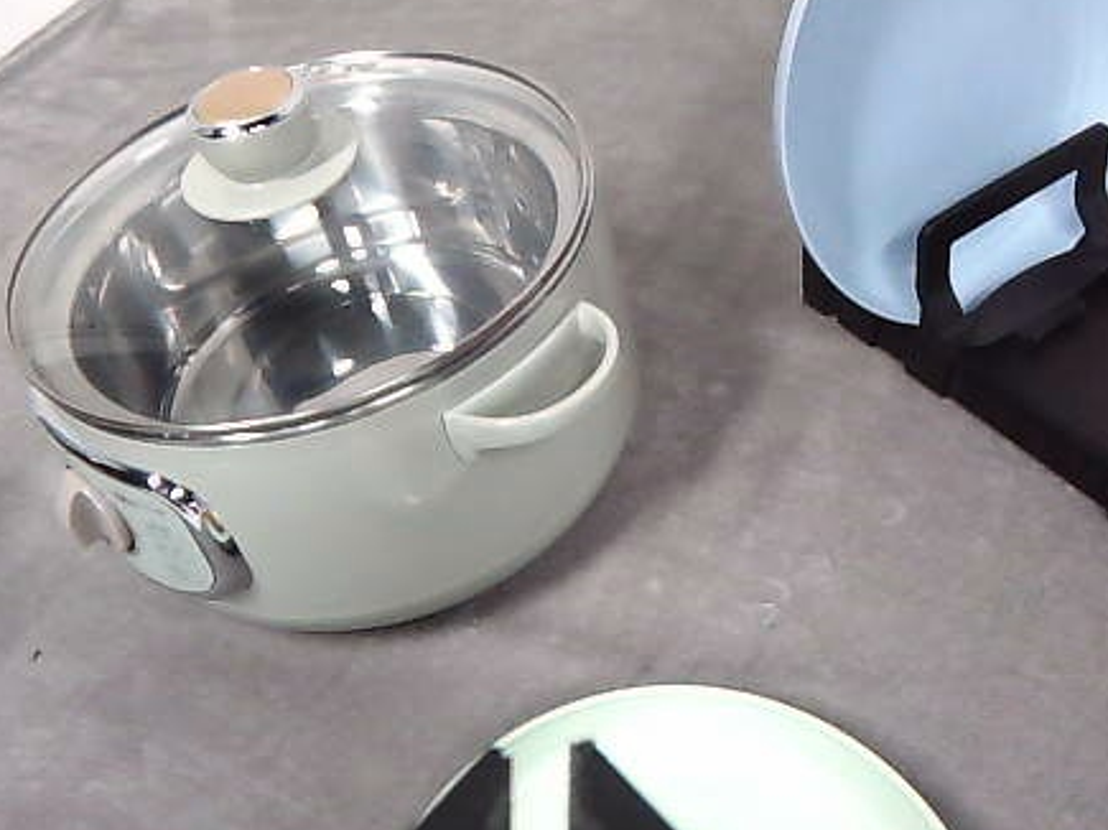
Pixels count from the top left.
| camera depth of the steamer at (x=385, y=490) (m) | 0.410 |
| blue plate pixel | (x=958, y=80) |
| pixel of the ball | Not in the image. |
